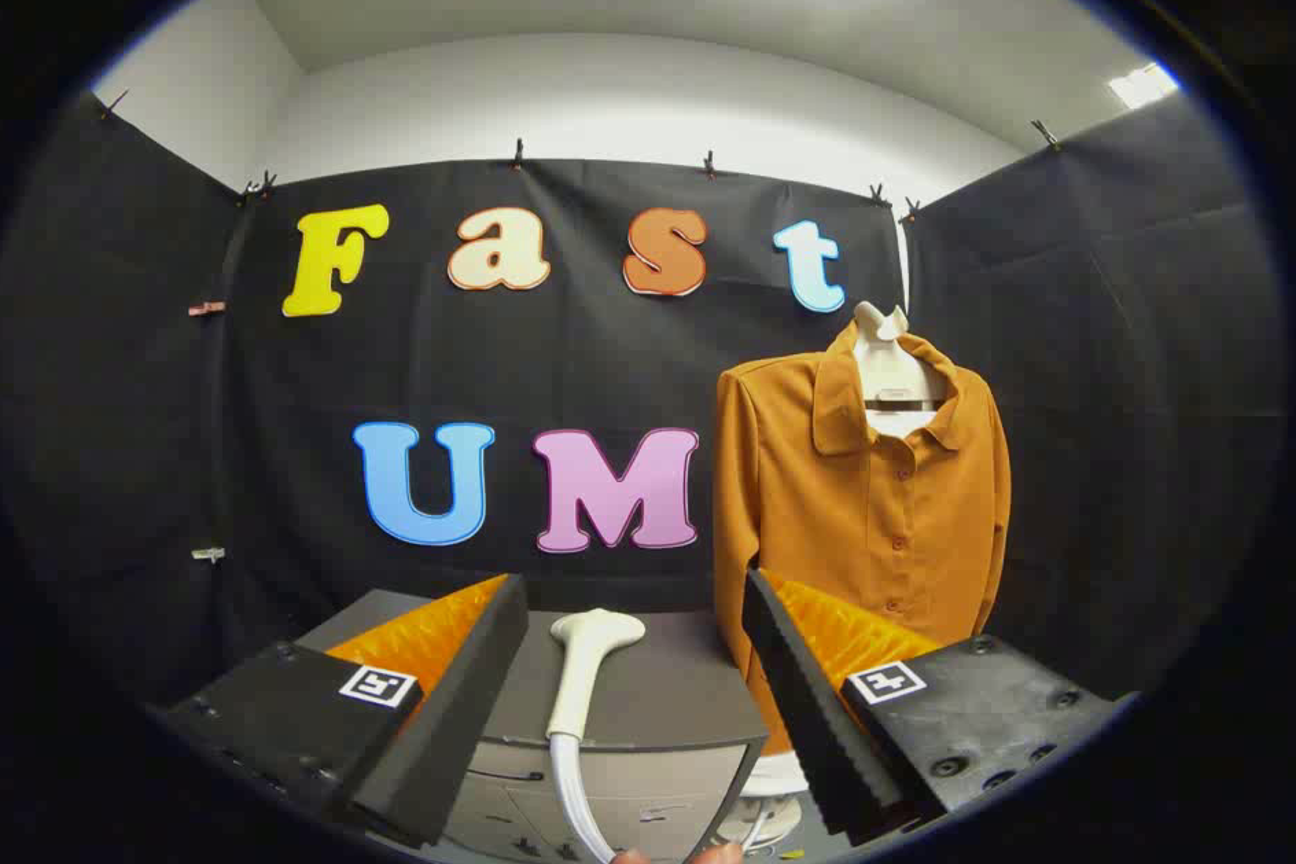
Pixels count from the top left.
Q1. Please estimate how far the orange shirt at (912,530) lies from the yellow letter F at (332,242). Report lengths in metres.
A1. 1.284 metres

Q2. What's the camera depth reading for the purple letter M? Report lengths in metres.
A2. 0.952 metres

